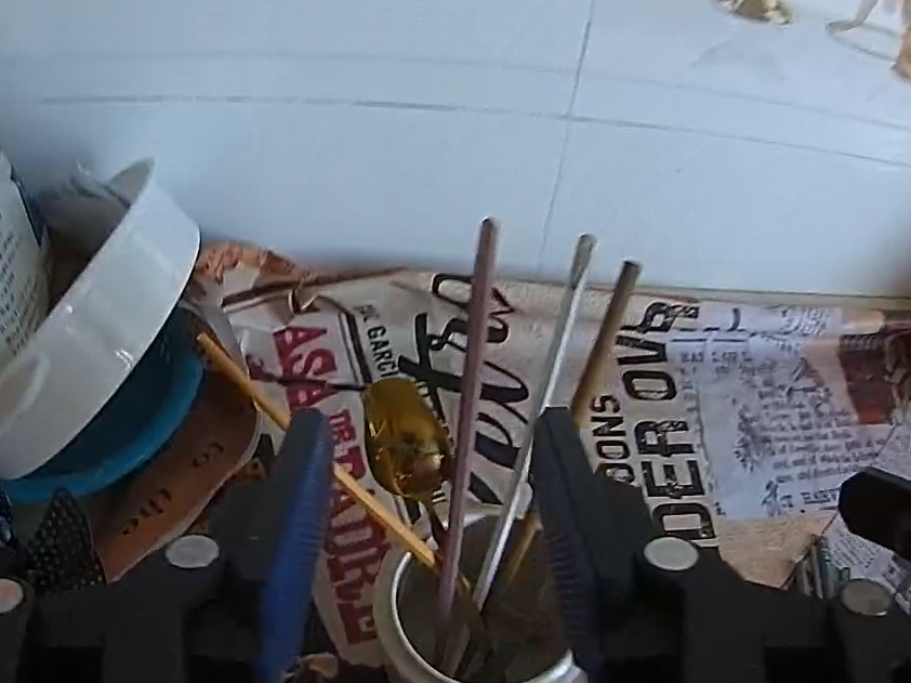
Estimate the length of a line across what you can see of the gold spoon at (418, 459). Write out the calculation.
Actual size ≈ 3.2 cm
Edge pixels: (378, 480), (450, 443)
Size in pixels = √((450 − 378)² + (480 − 443)²) = 81 px
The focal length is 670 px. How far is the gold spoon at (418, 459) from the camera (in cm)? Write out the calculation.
Distance from the camera = focal length × actual size ÷ size in pixels = 670 × 3.2 ÷ 81 = 26.5 cm
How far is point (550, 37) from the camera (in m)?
0.35
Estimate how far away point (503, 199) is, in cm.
42.2
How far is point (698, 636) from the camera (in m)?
0.06
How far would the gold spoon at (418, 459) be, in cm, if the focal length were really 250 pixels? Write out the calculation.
Distance from the camera = focal length × actual size ÷ size in pixels = 250 × 3.2 ÷ 81 = 9.9 cm
